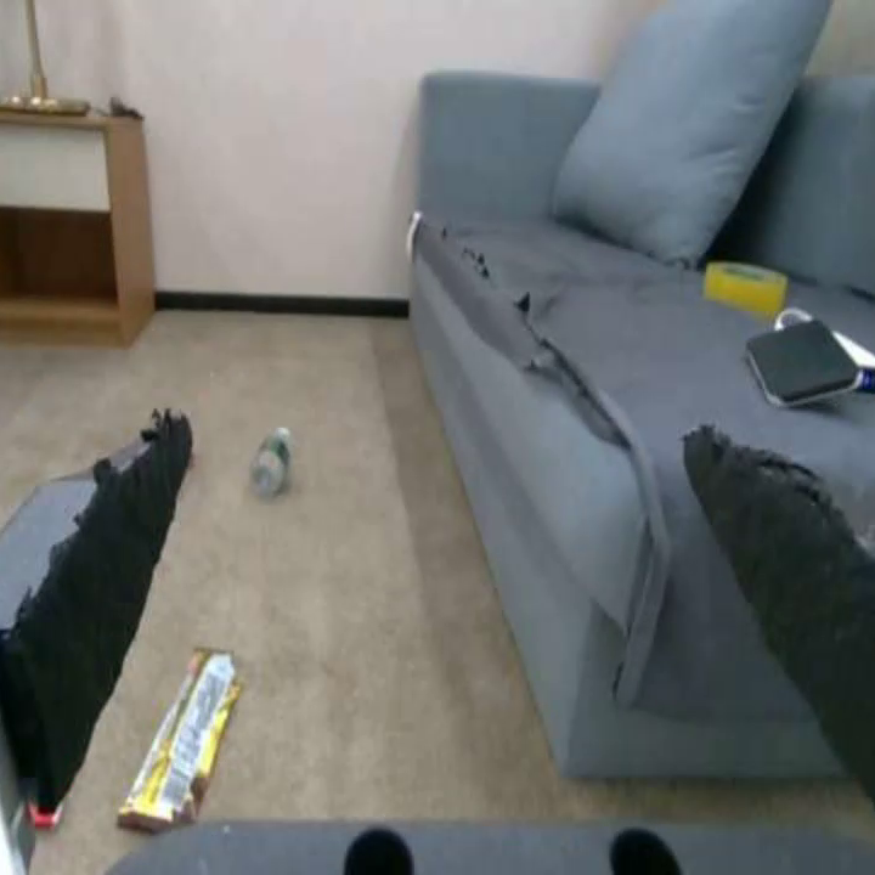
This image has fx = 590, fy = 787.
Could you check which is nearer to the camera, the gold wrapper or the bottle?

The gold wrapper.

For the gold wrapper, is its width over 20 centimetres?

Nope.

